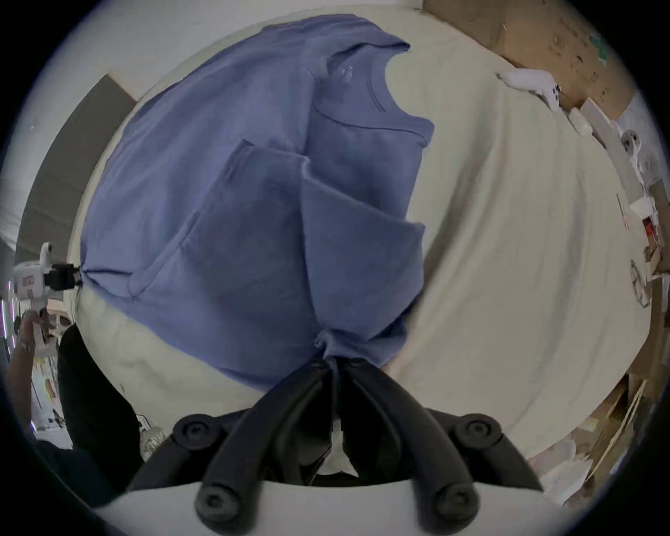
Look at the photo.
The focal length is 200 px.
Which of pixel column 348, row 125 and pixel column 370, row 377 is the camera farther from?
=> pixel column 348, row 125
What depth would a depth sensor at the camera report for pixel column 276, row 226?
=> 11.1 cm
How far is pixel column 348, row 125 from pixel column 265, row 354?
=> 15.5 cm
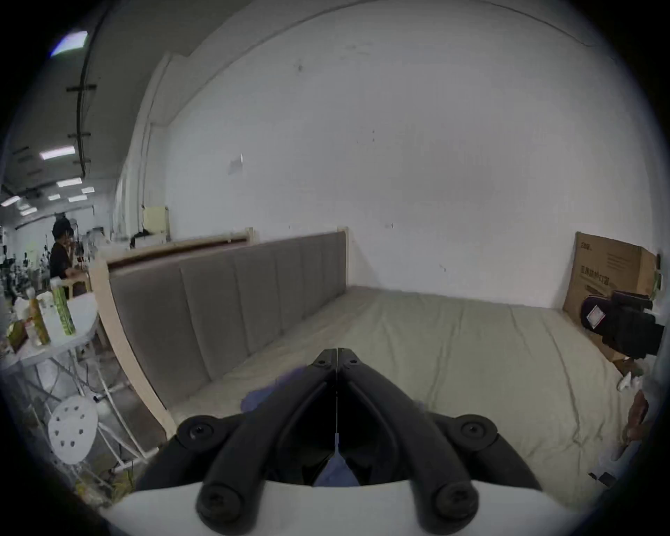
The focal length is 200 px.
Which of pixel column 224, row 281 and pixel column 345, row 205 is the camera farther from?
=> pixel column 345, row 205
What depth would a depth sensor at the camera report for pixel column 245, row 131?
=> 146.7 cm
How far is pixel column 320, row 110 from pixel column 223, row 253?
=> 130.5 cm
